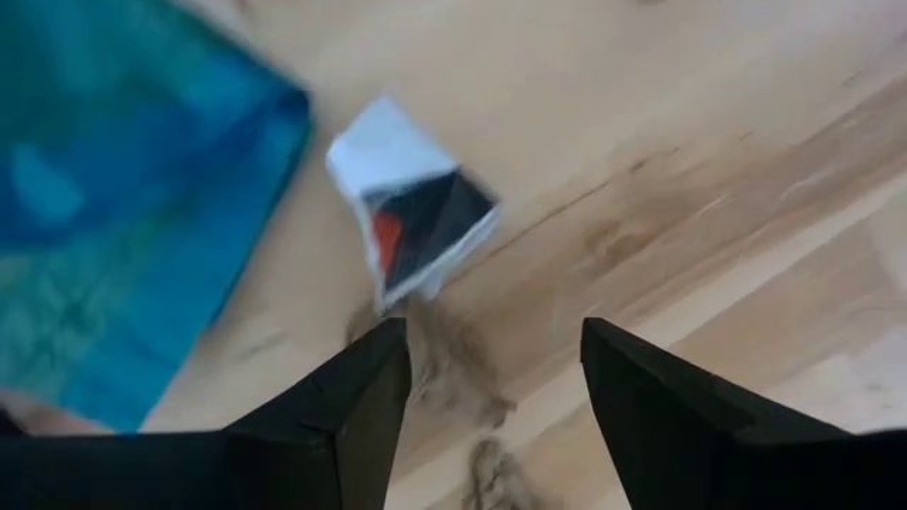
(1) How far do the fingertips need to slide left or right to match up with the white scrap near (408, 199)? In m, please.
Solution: 0.029 m to the left
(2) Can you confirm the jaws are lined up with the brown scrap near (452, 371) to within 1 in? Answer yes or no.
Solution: no
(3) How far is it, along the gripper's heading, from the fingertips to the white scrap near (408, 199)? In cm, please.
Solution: 7.9 cm
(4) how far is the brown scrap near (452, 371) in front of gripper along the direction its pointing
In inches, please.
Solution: 3.0 in
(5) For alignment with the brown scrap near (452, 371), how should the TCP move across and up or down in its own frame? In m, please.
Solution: 0.012 m to the left / 0.060 m down
